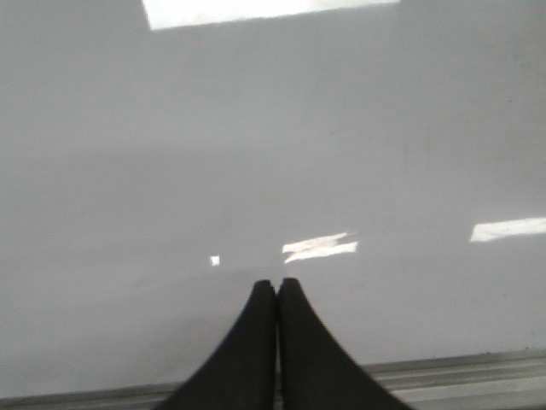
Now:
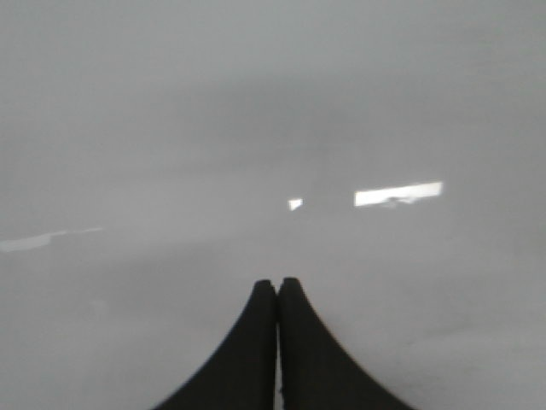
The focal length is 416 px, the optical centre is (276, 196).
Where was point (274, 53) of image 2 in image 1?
out of view
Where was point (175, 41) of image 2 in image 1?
out of view
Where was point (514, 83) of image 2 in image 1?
out of view
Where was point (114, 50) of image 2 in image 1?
out of view
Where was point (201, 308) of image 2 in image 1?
[39, 239]
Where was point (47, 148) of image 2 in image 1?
out of view
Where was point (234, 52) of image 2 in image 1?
out of view
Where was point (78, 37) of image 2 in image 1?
out of view
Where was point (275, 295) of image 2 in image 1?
on the gripper
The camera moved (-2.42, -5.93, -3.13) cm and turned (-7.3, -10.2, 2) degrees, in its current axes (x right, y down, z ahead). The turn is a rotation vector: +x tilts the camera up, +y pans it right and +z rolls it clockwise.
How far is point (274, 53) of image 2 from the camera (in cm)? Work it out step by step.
Match in image 1: out of view, so can't triangulate
Estimated depth ≈ 19.7 cm
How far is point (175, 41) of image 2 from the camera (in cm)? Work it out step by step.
Match in image 1: out of view, so can't triangulate
Estimated depth ≈ 20.2 cm
